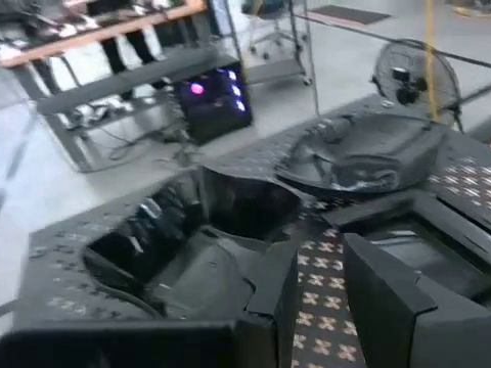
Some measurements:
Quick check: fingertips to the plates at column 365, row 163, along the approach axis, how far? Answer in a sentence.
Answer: The along-axis distance from the fingertips to the plates at column 365, row 163 works out to 93 millimetres.
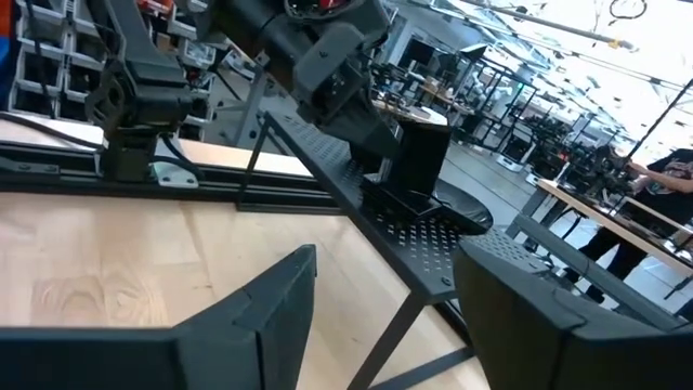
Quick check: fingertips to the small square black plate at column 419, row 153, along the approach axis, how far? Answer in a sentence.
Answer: The along-axis distance from the fingertips to the small square black plate at column 419, row 153 works out to 213 millimetres.
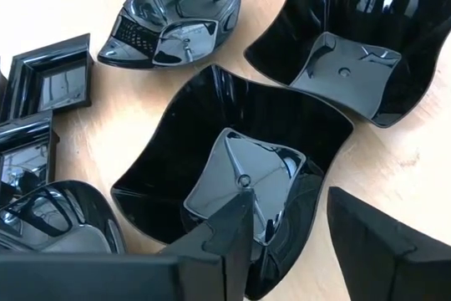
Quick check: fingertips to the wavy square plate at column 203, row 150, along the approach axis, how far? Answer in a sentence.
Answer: The along-axis distance from the fingertips to the wavy square plate at column 203, row 150 works out to 54 millimetres.
